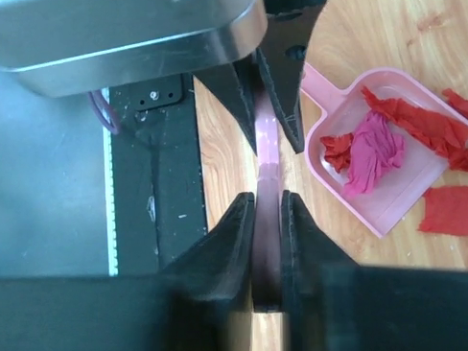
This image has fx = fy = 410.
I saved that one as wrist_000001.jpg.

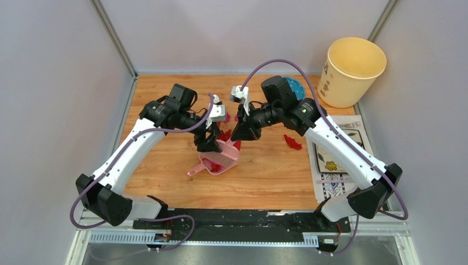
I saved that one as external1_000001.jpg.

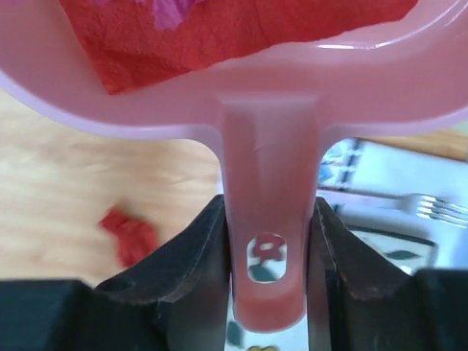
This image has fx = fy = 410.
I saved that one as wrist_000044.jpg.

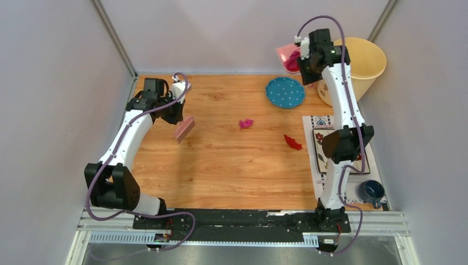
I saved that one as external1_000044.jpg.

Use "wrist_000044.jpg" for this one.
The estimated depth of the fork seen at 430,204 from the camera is 430 mm.
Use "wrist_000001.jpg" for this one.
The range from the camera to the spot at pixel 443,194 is 391 mm.
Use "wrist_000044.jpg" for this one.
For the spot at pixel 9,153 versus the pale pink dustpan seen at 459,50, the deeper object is the spot at pixel 9,153.
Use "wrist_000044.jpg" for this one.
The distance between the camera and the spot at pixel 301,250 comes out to 118 mm.
